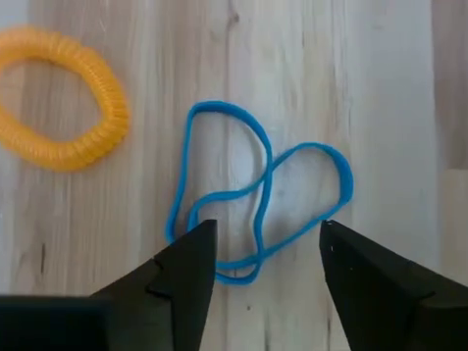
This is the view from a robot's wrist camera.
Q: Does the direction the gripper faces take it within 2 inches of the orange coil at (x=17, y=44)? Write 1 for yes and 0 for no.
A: 0
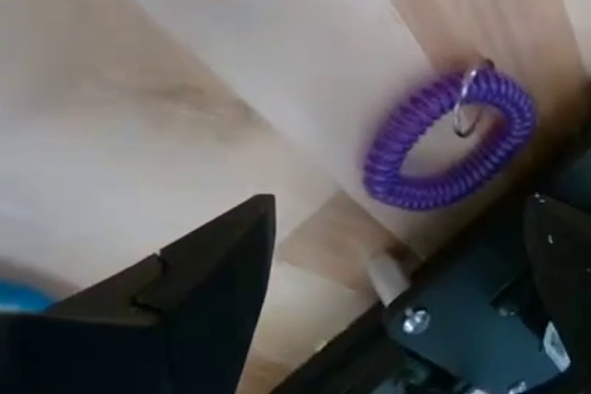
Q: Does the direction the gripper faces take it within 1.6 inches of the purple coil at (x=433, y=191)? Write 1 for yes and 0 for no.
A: 1
